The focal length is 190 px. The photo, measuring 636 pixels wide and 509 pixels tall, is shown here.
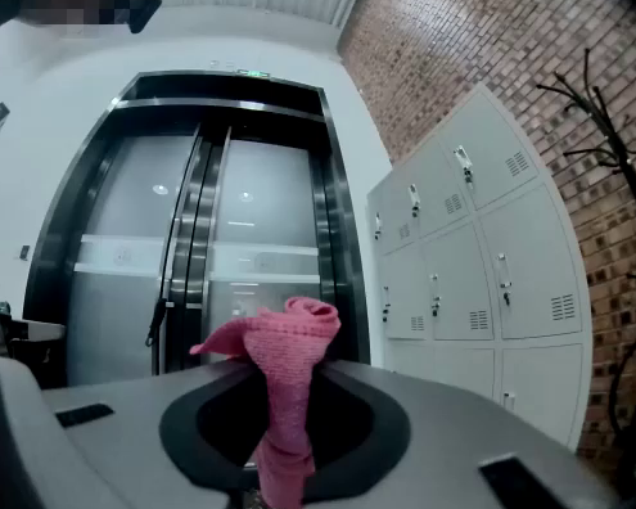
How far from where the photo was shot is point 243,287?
1.07m

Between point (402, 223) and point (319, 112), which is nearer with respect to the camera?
point (402, 223)

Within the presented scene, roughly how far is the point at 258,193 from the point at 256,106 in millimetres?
759

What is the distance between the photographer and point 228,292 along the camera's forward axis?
3.357 ft

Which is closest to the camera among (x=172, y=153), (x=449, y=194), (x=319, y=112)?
(x=449, y=194)

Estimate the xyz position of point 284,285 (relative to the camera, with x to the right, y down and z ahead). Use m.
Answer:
(-0.203, 0.194, 1.163)

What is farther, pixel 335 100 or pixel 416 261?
pixel 335 100

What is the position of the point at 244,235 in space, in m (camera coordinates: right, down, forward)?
(-0.460, -0.120, 1.161)

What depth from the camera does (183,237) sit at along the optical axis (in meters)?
0.99

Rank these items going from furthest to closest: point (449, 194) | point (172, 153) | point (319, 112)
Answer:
point (319, 112), point (172, 153), point (449, 194)

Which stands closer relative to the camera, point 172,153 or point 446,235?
point 446,235

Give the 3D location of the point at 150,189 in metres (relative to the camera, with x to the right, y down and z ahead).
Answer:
(-1.100, -0.451, 0.979)

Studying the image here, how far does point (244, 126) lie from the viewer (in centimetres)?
136.5

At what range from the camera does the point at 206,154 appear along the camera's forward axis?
1.20 meters

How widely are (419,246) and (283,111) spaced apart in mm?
1423

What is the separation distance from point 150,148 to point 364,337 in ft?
6.48

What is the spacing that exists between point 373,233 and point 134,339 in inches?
60.85

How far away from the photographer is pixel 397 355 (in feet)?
2.99

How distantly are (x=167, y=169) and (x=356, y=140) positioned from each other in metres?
1.51

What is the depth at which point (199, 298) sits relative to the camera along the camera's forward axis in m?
0.93

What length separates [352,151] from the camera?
146.5 cm

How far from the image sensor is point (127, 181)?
92.4cm

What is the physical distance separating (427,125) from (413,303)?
130.3 cm
